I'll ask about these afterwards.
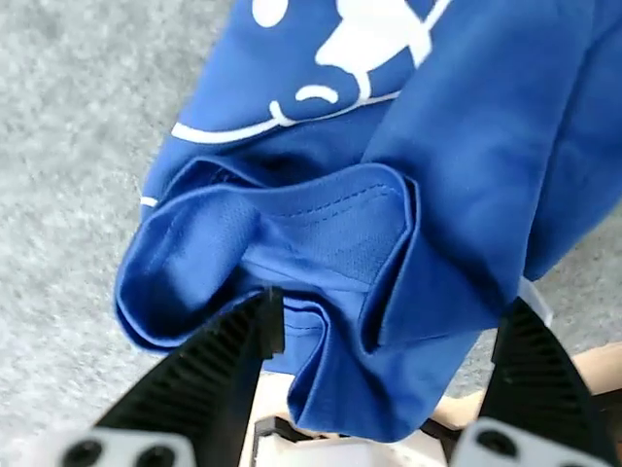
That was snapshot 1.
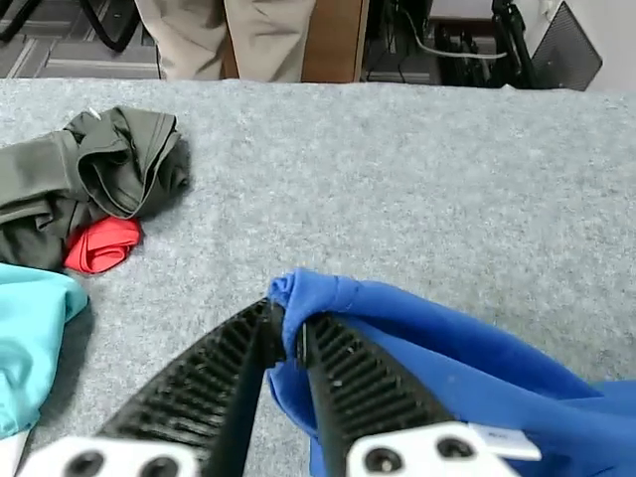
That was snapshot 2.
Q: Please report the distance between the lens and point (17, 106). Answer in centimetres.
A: 61.9 cm.
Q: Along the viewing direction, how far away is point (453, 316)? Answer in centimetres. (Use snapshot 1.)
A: 14.5 cm.
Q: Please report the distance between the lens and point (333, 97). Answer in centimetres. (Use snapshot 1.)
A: 13.3 cm.
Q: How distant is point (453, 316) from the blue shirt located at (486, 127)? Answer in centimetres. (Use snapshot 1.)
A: 6.0 cm.
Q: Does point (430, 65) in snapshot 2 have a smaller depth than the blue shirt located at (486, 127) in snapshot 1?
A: No.
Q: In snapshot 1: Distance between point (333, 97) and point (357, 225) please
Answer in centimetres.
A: 4.1 cm.
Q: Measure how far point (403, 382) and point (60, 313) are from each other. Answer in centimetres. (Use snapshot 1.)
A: 15.0 cm.
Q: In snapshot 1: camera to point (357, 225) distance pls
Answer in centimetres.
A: 14.4 cm.
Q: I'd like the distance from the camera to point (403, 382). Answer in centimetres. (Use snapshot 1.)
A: 18.6 cm.
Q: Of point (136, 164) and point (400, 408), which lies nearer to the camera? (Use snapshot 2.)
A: Point (400, 408).
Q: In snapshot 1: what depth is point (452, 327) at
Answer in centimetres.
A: 14.5 cm.
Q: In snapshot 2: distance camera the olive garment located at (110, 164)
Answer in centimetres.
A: 44.9 cm.
